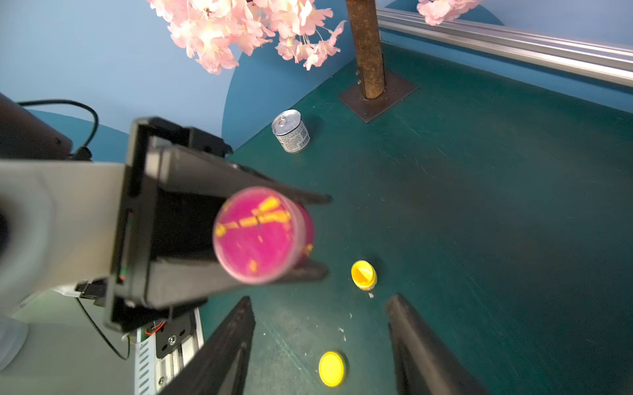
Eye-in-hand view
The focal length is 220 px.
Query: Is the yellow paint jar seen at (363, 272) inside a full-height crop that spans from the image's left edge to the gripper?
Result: no
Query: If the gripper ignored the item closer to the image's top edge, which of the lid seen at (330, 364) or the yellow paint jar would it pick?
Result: the lid
